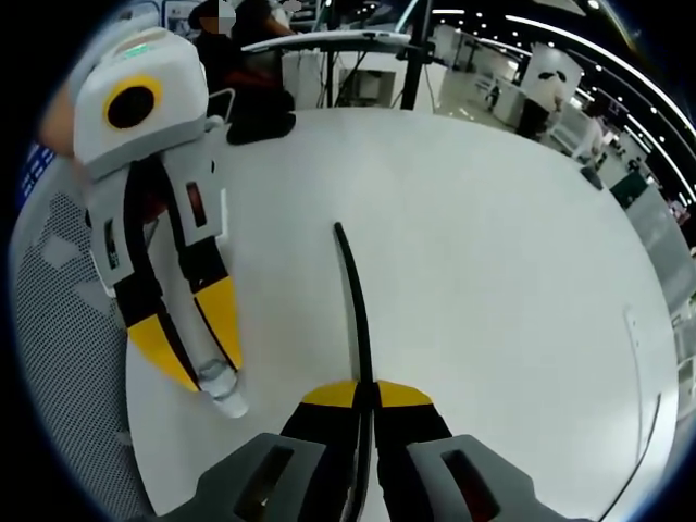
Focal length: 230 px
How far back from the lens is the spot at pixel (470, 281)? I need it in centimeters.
16.2 centimeters from the camera.

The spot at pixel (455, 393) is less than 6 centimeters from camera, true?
No

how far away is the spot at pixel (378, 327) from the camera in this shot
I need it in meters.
The depth is 0.139 meters.

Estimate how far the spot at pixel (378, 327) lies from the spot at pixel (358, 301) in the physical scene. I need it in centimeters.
Straight line: 2.1 centimeters.

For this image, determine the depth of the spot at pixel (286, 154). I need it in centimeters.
Roughly 23.2 centimeters from the viewpoint.

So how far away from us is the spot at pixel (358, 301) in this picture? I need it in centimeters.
14.1 centimeters.

